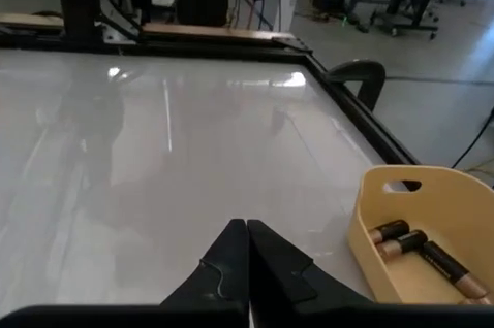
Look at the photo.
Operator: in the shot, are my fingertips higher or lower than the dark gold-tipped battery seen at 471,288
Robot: Higher.
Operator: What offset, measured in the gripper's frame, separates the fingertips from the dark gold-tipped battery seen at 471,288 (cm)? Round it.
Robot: 18 to the right, then 10 down, then 10 forward
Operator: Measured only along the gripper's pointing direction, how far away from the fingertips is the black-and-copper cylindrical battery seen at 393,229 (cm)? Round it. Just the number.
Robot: 14
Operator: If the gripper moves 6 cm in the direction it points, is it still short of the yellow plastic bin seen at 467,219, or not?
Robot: Yep.
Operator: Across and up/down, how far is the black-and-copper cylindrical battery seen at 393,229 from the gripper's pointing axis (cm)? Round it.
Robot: 14 to the right, then 8 down
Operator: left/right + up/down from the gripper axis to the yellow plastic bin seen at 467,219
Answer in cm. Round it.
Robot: 19 to the right, then 7 down
